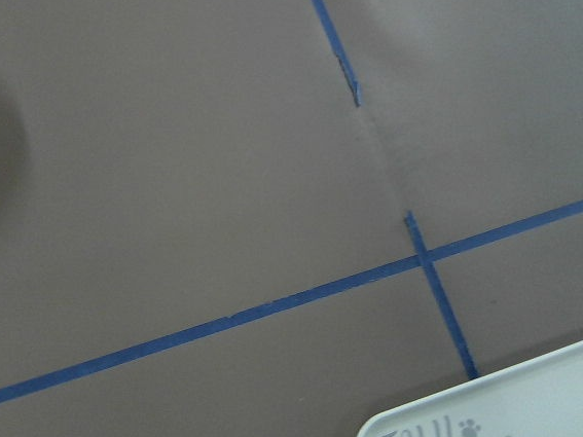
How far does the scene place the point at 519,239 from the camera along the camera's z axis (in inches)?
16.00

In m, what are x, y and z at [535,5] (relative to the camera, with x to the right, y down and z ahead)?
(0.238, -0.208, 0.467)

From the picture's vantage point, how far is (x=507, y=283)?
15.60 inches

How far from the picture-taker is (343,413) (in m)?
0.362

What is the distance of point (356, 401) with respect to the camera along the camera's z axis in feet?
1.197

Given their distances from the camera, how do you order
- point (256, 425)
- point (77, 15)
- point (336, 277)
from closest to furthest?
point (256, 425)
point (336, 277)
point (77, 15)

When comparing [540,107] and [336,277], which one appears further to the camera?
[540,107]

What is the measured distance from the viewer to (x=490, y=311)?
0.389 m

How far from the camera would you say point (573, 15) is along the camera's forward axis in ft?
1.534

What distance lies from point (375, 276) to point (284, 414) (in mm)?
129

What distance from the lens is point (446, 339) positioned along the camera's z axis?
1.250 ft

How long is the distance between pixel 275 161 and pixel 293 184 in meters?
0.025

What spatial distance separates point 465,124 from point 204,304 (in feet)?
0.905

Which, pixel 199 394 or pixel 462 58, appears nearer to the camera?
pixel 199 394

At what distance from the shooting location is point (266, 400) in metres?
0.360

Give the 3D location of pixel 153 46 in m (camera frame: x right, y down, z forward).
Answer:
(-0.123, -0.154, 0.427)

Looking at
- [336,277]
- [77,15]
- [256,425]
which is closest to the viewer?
[256,425]

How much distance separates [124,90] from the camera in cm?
41.5

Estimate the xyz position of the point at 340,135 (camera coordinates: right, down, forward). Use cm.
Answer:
(4.3, -7.3, 41.8)

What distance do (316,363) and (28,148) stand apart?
0.294 meters

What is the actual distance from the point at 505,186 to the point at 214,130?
25.7cm

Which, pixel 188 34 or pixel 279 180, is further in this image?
pixel 188 34
